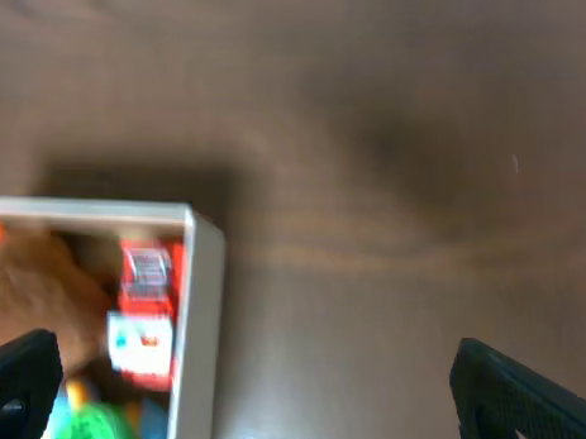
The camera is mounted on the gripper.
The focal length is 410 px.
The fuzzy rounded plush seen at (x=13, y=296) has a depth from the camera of 232 millimetres.
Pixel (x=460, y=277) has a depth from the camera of 310 millimetres.
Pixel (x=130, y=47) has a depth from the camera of 351 millimetres.
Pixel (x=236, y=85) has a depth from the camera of 342 millimetres.
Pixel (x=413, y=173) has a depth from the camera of 325 millimetres.
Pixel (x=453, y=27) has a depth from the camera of 345 millimetres.
